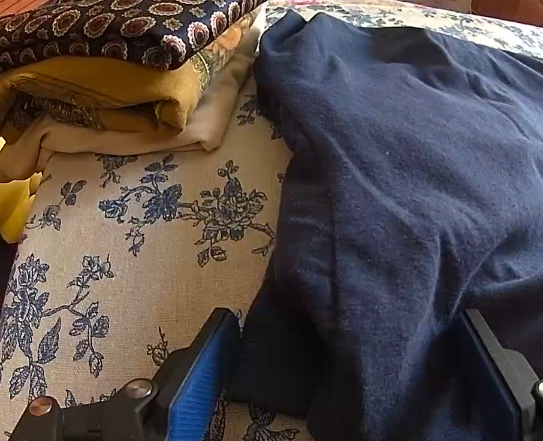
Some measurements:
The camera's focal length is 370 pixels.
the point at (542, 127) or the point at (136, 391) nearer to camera The point at (136, 391).
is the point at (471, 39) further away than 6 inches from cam Yes.
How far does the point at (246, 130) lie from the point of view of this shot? 7.8 inches.
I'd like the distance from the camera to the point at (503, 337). 3.8 inches.
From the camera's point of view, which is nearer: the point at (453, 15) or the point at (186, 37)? The point at (186, 37).
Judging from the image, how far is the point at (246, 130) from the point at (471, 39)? 10.8 inches.
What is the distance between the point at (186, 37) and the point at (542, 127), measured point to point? 7.9 inches.
